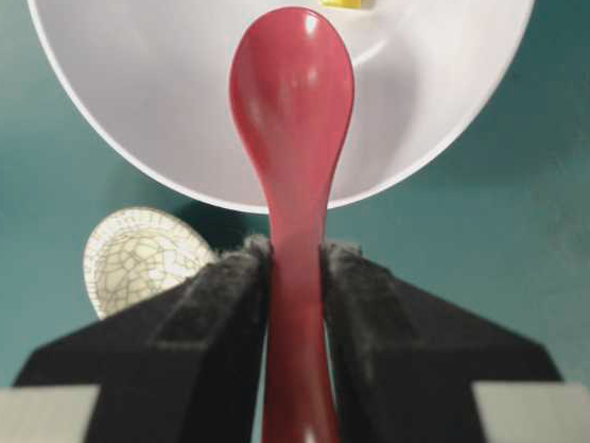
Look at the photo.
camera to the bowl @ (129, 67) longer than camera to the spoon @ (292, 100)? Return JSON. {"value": true}
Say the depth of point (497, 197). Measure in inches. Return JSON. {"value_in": 10.1}
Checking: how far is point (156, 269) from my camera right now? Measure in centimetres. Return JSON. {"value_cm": 30.4}
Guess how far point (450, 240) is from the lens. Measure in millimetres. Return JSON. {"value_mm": 268}
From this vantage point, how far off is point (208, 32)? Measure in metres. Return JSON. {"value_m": 0.250}
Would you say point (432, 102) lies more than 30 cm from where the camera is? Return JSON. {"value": false}
